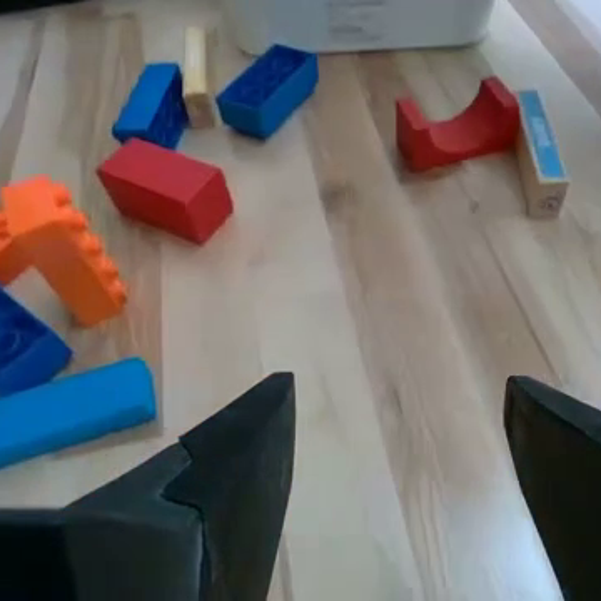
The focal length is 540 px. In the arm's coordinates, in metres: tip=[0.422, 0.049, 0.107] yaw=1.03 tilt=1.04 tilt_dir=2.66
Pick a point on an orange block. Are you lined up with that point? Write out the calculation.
Orange block: at (57, 241)
Going straight down, the gripper lands at: (411, 541)
Offset right in the picture ≈ -0.135 m
Offset up in the picture ≈ 0.099 m
Picture right, in the arm's axes = (cos(yaw), sin(yaw)) = (cos(1.03), sin(1.03)) = (0.515, 0.857)
Picture up, in the arm's axes = (-sin(yaw), cos(yaw)) = (-0.857, 0.515)
Move = offset right * picture right + offset up * picture up = -0.135 * (0.515, 0.857) + 0.099 * (-0.857, 0.515) = (-0.154, -0.065) m
Target = tip + move = (0.422, 0.049) + (-0.154, -0.065) = (0.268, -0.016) m
Length of the move = sqrt((-0.154)^2 + (-0.065)^2) = 0.167 m
Lined up (within 0.02 m)? 0.167 >= 0.02, so no
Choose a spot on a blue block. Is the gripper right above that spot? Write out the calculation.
Blue block: at (2, 343)
Going straight down, the gripper lands at: (411, 541)
Offset right in the picture ≈ -0.170 m
Offset up in the picture ≈ 0.075 m
Picture right, in the arm's axes = (cos(yaw), sin(yaw)) = (cos(1.03), sin(1.03)) = (0.515, 0.857)
Picture up, in the arm's axes = (-sin(yaw), cos(yaw)) = (-0.857, 0.515)
Move = offset right * picture right + offset up * picture up = -0.170 * (0.515, 0.857) + 0.075 * (-0.857, 0.515) = (-0.152, -0.107) m
Target = tip + move = (0.422, 0.049) + (-0.152, -0.107) = (0.270, -0.058) m
Length of the move = sqrt((-0.152)^2 + (-0.107)^2) = 0.186 m
Lined up (within 0.02 m)? 0.186 >= 0.02, so no
